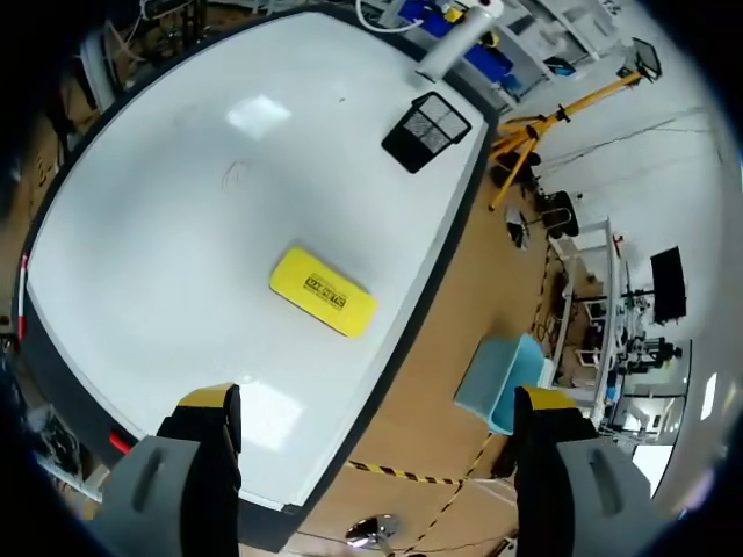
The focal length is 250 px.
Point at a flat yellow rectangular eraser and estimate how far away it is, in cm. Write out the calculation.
Pixel: (323, 290)
Endpoints: (278, 263), (370, 322)
Apparent span = √((370 − 278)² + (322 − 263)²) = 109 px
Physical span ≈ 11.1 cm
Depth = focal length × physical span ÷ apparent span = 250 × 11.1 ÷ 109 = 25.5 cm
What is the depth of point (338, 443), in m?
0.249
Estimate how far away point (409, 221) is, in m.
0.327
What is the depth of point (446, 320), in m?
1.320
